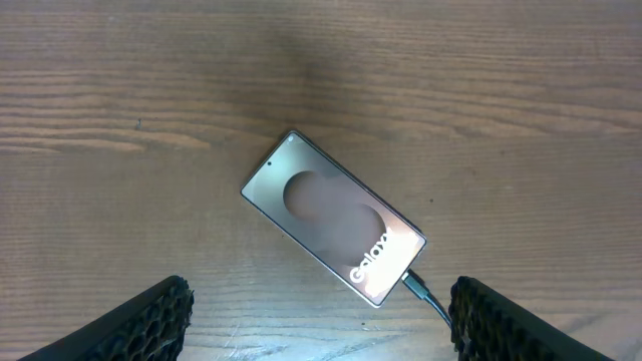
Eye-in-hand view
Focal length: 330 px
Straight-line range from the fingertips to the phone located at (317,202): 20.0 cm.
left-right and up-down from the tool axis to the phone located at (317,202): 0.5 cm to the left; 7.4 cm down.
